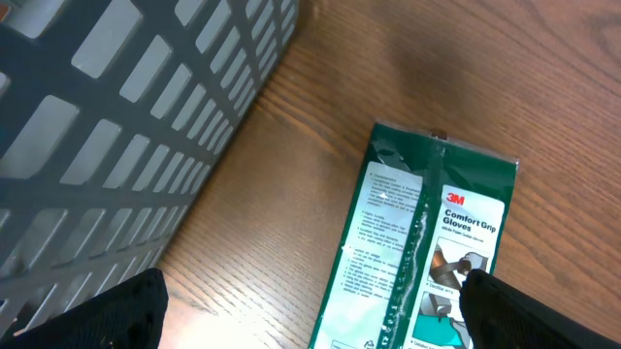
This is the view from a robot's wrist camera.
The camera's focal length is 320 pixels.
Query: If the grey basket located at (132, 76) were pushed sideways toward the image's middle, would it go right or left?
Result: right
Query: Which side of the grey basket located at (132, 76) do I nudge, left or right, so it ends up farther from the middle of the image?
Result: right
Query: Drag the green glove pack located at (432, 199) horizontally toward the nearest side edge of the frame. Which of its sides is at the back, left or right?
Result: left
